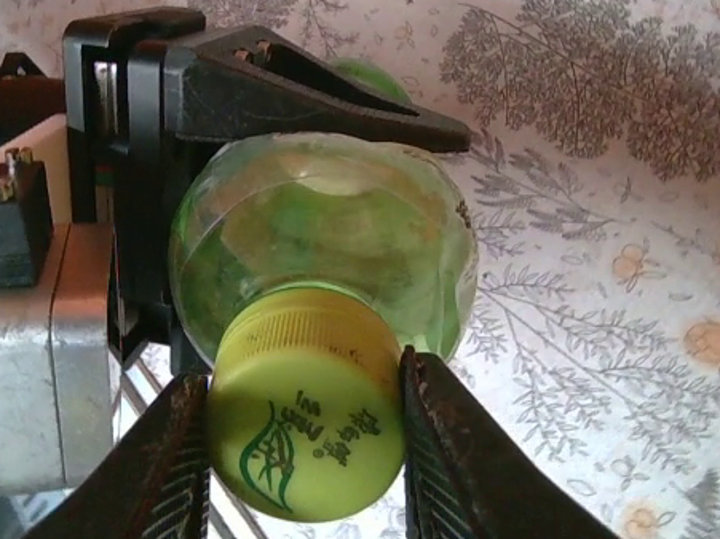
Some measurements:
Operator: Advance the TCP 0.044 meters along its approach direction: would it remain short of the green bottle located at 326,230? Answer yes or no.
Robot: No
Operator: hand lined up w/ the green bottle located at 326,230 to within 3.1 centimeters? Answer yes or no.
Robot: Yes
